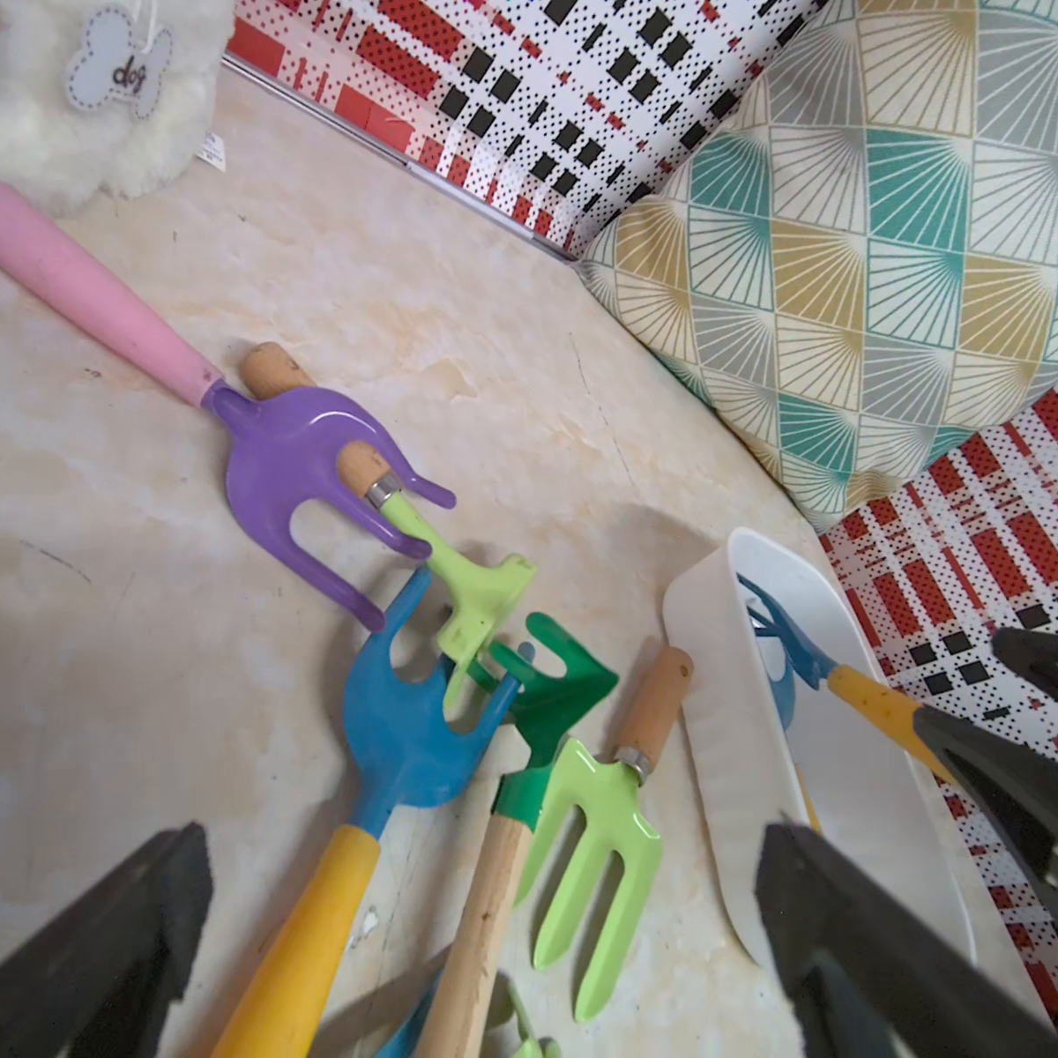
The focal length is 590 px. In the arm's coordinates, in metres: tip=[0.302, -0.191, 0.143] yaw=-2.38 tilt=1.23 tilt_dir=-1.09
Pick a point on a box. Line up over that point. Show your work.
Box: at (714, 733)
Where the gripper would land: (212, 936)
Offset right in the image ≈ 0.249 m
Offset up in the image ≈ 0.104 m
Image right, in the arm's axes = (cos(yaw), sin(yaw)) = (cos(-2.38), sin(-2.38)) = (-0.724, -0.690)
Image up, in the arm's axes = (-sin(yaw), cos(yaw)) = (0.690, -0.724)
Move = offset right × image right + offset up × image up = 0.249 × (-0.724, -0.690) + 0.104 × (0.690, -0.724) = (-0.109, -0.247) m
Target = tip + move = (0.302, -0.191) + (-0.109, -0.247) = (0.193, -0.438) m
Distance to move = √((-0.109)² + (-0.247)²) = 0.270 m
Lined up before the move (within 0.02 m)? 0.270 ≥ 0.02, so no
